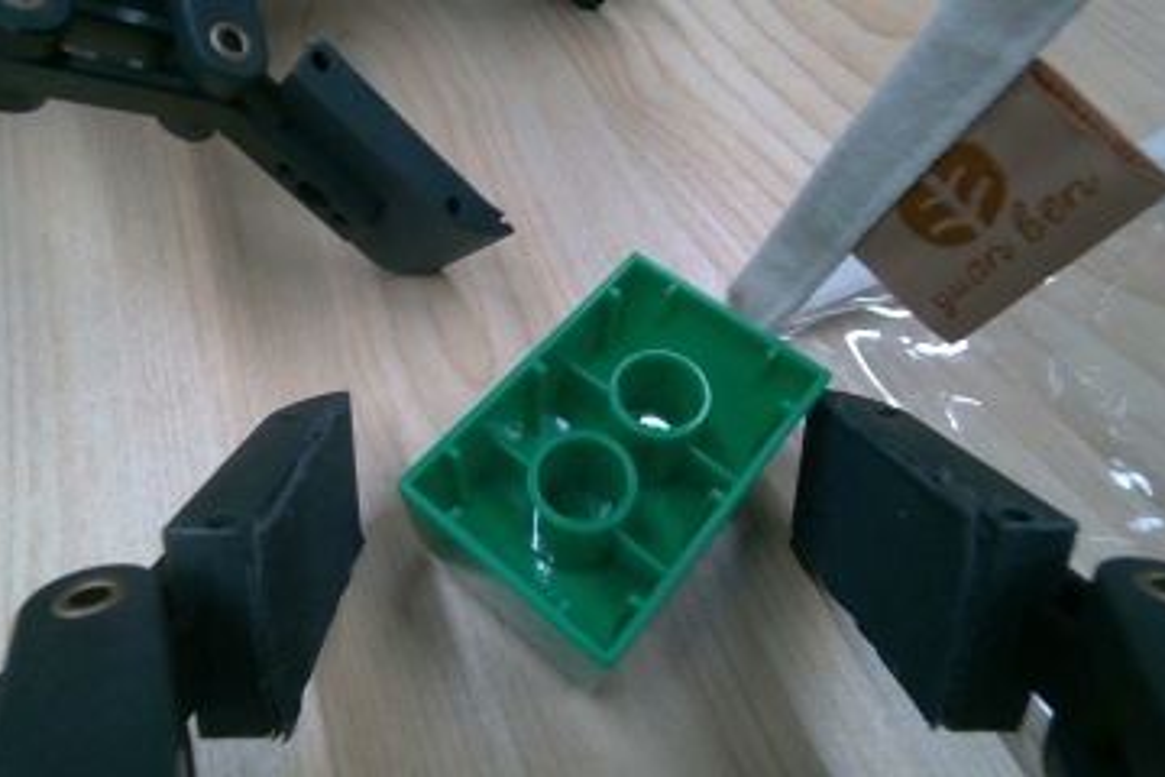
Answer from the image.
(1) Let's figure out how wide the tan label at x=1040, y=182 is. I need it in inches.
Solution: 0.7 inches
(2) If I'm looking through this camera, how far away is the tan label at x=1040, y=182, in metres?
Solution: 0.073 metres
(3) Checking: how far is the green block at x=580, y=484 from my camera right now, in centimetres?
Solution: 8.6 centimetres
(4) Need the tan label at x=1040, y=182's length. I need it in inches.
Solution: 1.1 inches
